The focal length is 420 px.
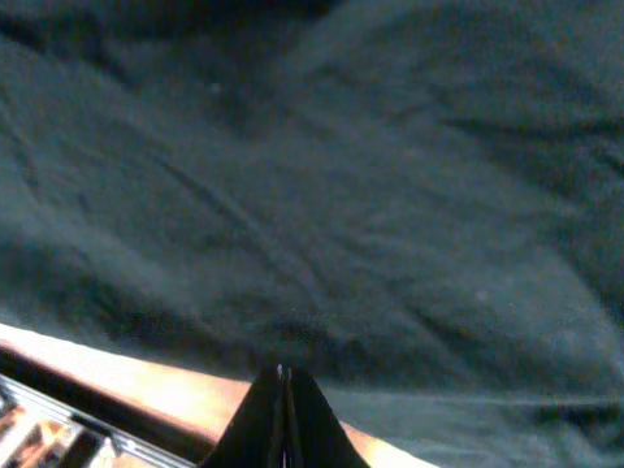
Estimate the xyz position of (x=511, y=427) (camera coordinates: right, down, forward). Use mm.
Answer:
(98, 96, 215)

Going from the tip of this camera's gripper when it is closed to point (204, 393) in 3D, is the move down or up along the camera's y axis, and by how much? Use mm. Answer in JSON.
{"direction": "down", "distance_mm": 78}

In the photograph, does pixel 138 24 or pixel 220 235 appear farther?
pixel 220 235

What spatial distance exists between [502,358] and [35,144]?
0.236 m

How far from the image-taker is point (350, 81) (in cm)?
13.4

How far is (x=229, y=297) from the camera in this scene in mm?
216

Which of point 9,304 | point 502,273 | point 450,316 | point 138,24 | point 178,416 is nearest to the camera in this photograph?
point 138,24

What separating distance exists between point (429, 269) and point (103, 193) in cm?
15.4

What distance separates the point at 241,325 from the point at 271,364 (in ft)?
0.097

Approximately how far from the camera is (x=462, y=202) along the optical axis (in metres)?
0.155

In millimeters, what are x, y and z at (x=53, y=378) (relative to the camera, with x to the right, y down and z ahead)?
(-237, 133, 370)

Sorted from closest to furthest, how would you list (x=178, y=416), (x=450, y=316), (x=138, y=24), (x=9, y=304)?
(x=138, y=24), (x=450, y=316), (x=9, y=304), (x=178, y=416)

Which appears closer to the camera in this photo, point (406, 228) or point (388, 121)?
point (388, 121)

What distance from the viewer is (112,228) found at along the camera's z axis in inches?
8.25

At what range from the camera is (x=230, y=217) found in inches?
7.37

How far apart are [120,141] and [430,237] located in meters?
0.135

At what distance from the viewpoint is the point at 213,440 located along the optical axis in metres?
0.343

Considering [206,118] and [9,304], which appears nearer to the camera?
[206,118]

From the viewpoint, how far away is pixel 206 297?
0.220m

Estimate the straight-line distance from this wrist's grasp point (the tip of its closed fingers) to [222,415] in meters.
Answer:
0.242

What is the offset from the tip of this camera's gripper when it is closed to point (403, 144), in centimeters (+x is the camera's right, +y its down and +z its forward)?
(3.8, -6.5, 5.2)

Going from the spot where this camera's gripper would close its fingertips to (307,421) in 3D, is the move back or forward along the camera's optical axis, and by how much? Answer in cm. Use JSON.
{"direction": "back", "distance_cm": 2.8}

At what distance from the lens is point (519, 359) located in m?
0.189

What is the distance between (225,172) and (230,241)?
0.036 metres

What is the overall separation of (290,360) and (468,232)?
0.118 meters

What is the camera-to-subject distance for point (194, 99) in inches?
5.98

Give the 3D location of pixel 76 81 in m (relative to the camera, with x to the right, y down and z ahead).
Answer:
(-0.095, -0.061, 0.162)
